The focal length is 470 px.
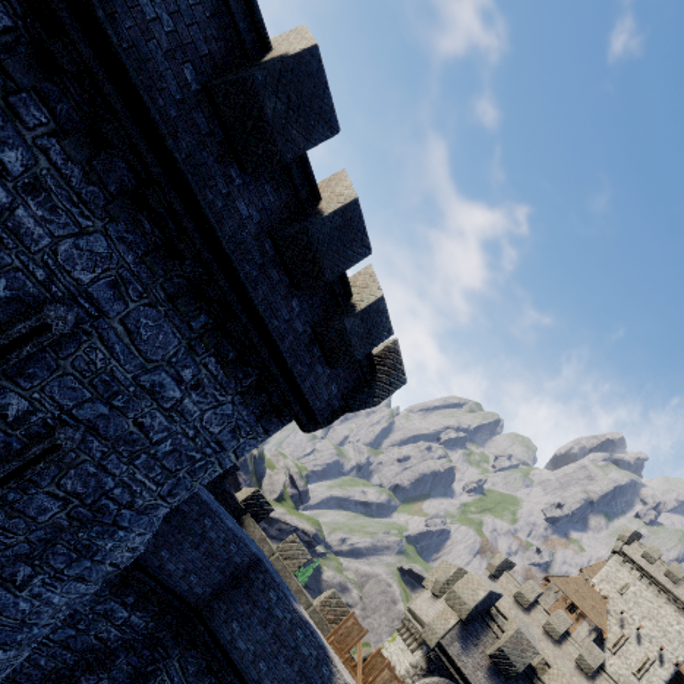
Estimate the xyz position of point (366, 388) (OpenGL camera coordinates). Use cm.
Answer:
(74, -134, -1290)

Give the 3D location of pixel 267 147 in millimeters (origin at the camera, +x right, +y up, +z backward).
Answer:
(-1157, 3103, -7939)

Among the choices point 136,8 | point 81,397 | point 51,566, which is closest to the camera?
point 136,8

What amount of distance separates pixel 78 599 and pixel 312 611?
36.2ft

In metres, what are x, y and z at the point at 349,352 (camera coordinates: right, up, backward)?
(0.22, -0.28, -11.36)

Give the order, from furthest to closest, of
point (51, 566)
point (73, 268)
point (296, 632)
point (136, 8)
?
point (296, 632), point (51, 566), point (73, 268), point (136, 8)

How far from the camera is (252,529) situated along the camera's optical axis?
2054 centimetres

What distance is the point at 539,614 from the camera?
34991mm

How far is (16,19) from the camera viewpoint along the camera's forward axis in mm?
6503

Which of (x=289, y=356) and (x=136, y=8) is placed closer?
(x=136, y=8)

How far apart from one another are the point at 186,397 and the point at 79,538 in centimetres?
394

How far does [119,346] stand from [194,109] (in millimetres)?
4408

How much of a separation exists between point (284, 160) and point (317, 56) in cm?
158

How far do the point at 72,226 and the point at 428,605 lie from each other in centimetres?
2254

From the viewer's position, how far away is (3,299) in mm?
7865

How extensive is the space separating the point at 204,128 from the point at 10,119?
2.44 m

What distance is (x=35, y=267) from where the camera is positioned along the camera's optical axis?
789cm

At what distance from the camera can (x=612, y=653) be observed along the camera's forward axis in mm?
41071

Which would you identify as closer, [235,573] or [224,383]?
[224,383]

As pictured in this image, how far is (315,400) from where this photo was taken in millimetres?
12257

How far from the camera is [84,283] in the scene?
8.37 m

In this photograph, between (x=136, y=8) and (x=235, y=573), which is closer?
(x=136, y=8)

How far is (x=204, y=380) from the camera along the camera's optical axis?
10.6m
